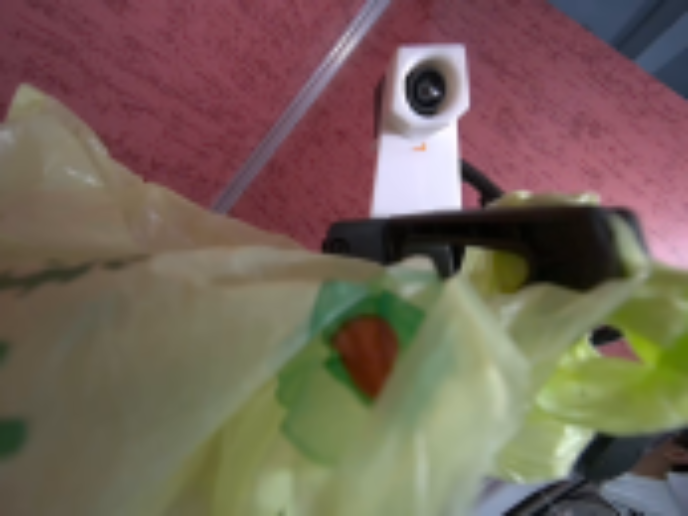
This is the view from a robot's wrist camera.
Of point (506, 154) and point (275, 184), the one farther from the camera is point (275, 184).
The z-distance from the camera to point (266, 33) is 57.3 centimetres.
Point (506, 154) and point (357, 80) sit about 40.4 centimetres from each other.
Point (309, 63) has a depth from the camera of 72.2 centimetres.
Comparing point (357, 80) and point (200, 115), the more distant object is point (357, 80).
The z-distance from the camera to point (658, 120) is 60.8 centimetres.
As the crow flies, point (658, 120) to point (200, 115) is 92.6 centimetres.
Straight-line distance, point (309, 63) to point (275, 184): 29.9 centimetres.
